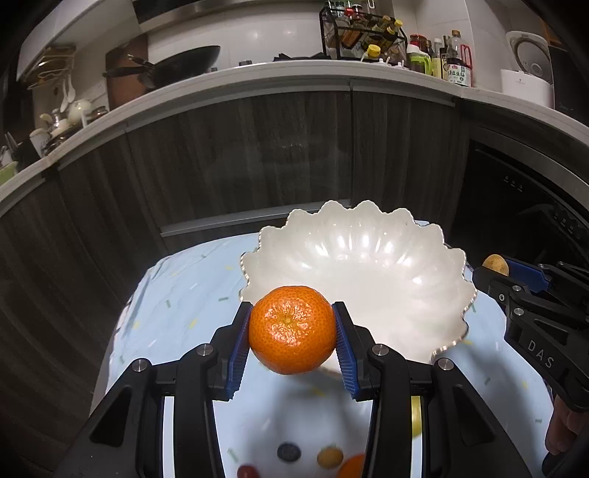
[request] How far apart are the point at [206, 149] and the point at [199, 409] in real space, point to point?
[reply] 572 mm.
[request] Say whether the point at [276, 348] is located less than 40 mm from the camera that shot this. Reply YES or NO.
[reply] NO.
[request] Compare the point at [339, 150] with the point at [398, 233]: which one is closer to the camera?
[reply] The point at [398, 233].
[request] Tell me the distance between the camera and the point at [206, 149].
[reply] 498 mm.
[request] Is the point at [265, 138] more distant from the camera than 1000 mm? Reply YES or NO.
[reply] NO.
